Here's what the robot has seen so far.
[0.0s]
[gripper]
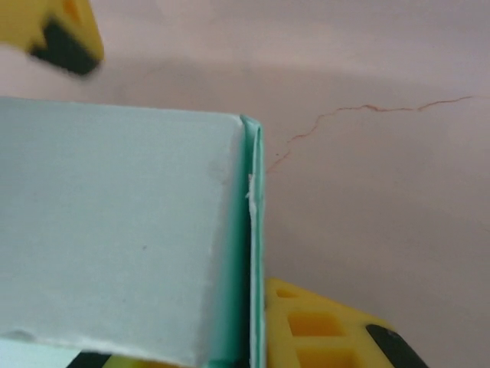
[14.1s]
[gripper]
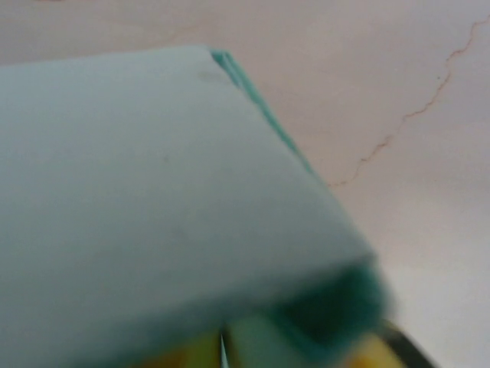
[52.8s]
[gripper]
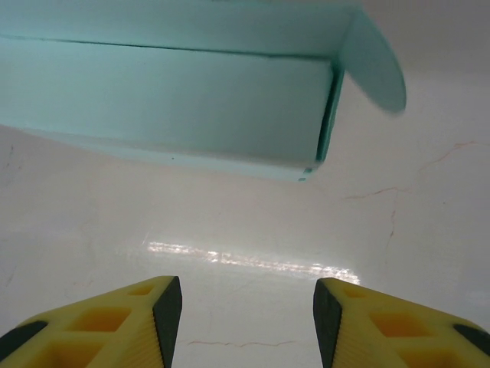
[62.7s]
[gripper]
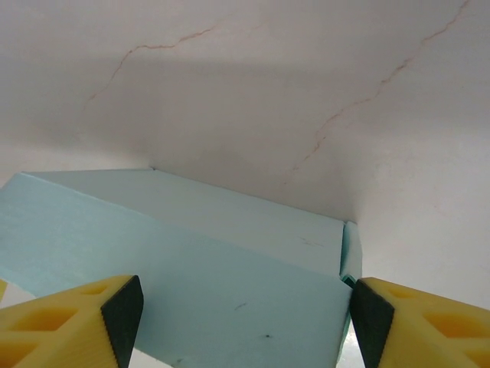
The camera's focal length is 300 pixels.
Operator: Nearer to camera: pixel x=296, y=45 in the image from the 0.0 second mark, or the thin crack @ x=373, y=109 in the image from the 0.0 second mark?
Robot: thin crack @ x=373, y=109 in the image from the 0.0 second mark
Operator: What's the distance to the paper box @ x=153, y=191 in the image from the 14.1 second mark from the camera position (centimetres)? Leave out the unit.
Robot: 9.0
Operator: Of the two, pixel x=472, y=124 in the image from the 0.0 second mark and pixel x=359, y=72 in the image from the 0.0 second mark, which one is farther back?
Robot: pixel x=359, y=72 in the image from the 0.0 second mark
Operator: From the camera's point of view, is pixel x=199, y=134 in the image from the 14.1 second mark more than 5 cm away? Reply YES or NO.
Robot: YES
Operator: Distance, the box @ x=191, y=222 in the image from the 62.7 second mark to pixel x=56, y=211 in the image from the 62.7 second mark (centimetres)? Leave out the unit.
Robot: 5.6
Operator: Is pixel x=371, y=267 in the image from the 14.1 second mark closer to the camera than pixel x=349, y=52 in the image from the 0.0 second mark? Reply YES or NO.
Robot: YES
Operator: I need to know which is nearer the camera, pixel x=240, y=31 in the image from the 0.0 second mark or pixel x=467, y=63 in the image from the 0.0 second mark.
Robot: pixel x=467, y=63 in the image from the 0.0 second mark
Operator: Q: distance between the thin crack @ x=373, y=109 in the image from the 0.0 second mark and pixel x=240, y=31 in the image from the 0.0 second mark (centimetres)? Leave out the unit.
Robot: 10.9
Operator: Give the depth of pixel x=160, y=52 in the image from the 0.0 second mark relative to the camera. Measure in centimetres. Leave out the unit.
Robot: 22.3
